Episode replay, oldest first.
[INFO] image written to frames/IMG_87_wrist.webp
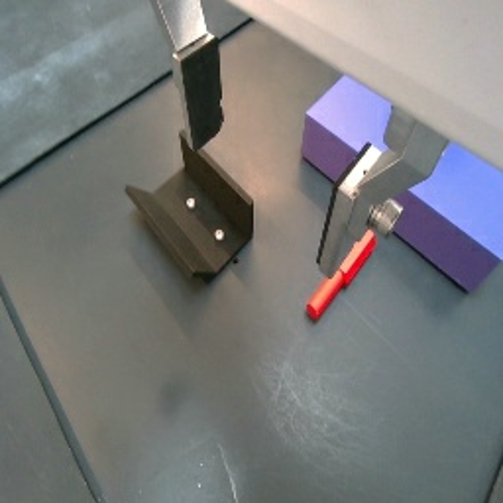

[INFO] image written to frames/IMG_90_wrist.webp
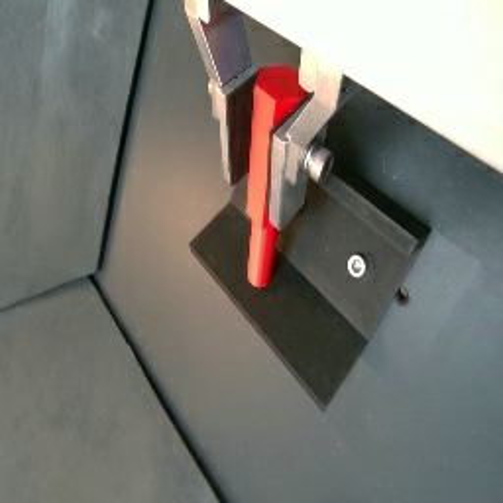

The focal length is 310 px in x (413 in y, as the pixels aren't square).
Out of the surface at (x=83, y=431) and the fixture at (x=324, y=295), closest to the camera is the fixture at (x=324, y=295).
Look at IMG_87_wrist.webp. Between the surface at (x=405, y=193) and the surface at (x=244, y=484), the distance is 26.3 cm.
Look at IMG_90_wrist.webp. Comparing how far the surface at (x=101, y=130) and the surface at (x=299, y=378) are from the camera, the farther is the surface at (x=101, y=130).
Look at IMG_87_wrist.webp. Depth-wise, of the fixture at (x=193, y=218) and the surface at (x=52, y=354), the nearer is the surface at (x=52, y=354).
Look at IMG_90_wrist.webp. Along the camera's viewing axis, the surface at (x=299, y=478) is 22.1 cm out.
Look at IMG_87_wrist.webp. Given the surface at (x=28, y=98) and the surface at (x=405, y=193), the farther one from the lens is the surface at (x=28, y=98).
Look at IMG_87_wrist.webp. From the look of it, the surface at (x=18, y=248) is 34.9 cm from the camera.
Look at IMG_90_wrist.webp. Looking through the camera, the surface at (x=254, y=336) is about 23.5 cm away.
